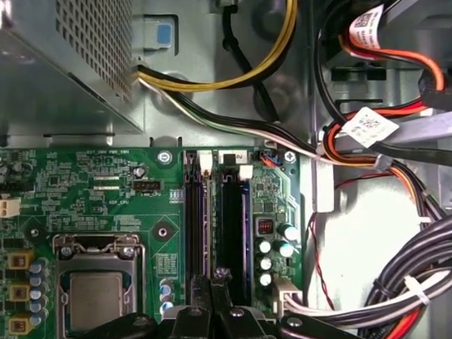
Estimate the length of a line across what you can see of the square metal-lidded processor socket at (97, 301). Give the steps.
True size ≈ 3.0 cm
Endpoints: (69, 302), (122, 301)
Size in pixels = √((122 - 69)² + (302 - 301)²) = 53 px
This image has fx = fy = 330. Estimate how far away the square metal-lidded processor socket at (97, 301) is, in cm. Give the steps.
Depth = focal length · true size / size in pixels = 330 · 3.0 / 53 = 18.7 cm
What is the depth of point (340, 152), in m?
0.173
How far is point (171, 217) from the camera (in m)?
0.192
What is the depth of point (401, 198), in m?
0.206
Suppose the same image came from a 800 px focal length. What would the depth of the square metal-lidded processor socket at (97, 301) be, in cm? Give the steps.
Depth = focal length · true size / size in pixels = 800 · 3.0 / 53 = 45.3 cm
